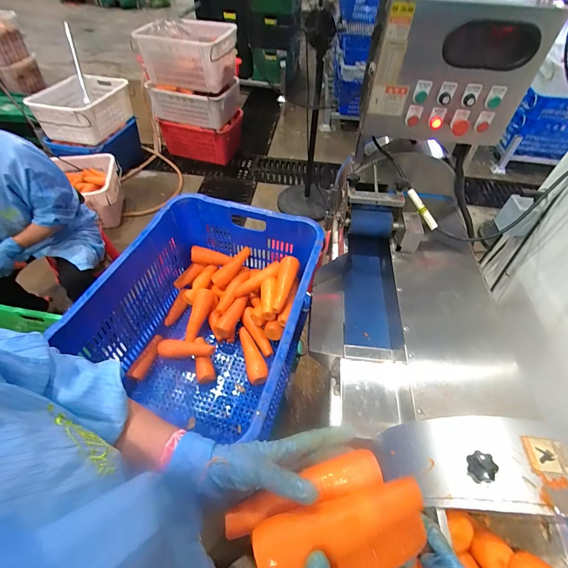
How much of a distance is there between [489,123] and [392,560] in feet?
3.144

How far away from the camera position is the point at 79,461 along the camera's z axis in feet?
0.746

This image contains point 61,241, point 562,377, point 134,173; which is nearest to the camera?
point 562,377

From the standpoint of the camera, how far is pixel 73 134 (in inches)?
86.28

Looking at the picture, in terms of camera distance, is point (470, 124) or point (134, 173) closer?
point (470, 124)

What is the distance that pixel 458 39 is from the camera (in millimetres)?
713

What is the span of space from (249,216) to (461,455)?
695mm

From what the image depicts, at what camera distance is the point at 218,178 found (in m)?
2.613

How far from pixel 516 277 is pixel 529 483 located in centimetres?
99.9

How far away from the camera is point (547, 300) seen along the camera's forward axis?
108.7cm

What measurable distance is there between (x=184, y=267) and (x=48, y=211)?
614 millimetres

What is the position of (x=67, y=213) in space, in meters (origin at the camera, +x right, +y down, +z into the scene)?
(-0.828, -0.271, 1.208)

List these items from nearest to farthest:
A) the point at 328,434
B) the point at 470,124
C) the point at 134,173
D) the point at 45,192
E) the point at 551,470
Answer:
the point at 328,434 → the point at 551,470 → the point at 470,124 → the point at 45,192 → the point at 134,173

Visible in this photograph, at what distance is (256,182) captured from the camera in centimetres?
248.7

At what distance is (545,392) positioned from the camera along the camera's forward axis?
1.074 m

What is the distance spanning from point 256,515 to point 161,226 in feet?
2.372

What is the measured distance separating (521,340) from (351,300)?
78.1 centimetres

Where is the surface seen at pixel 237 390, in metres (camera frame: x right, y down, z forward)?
(-0.121, 0.275, 0.813)

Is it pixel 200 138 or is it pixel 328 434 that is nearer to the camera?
pixel 328 434

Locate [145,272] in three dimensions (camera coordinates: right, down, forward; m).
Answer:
(-0.336, -0.029, 0.767)

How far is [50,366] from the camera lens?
0.305m

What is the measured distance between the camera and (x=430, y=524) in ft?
1.482

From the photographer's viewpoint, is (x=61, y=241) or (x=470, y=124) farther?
(x=61, y=241)
